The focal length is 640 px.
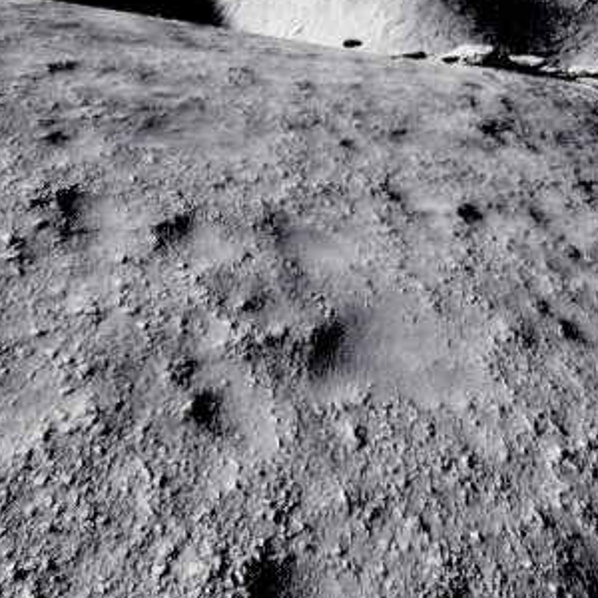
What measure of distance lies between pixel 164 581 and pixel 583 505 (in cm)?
307

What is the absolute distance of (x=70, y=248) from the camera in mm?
5366

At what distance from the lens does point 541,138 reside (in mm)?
12131

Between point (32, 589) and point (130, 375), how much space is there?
161 centimetres

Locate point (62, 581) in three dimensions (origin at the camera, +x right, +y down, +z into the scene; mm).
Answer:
(-1212, 1432, 3168)

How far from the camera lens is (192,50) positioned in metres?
11.2

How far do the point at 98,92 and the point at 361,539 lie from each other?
6695 millimetres

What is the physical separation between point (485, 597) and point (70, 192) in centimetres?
487

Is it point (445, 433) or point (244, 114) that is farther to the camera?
point (244, 114)

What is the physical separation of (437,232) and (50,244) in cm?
445

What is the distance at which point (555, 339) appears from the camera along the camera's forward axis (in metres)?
6.48

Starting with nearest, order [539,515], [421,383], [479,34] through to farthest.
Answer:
[539,515], [421,383], [479,34]

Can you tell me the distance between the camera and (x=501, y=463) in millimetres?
4850

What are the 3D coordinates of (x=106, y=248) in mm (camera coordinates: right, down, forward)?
(-1723, -456, 5516)

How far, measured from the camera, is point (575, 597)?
4.10 metres

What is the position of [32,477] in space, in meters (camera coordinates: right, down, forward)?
(-1.54, 1.02, 3.56)

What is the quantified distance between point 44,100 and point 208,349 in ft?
15.0

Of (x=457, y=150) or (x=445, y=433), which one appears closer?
(x=445, y=433)

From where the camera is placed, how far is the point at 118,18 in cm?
1180

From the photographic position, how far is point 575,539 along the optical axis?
14.7 feet

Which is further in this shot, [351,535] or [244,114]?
[244,114]

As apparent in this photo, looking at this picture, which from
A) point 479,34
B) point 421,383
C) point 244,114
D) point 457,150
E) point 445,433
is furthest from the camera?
point 479,34

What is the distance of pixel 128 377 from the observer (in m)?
4.39
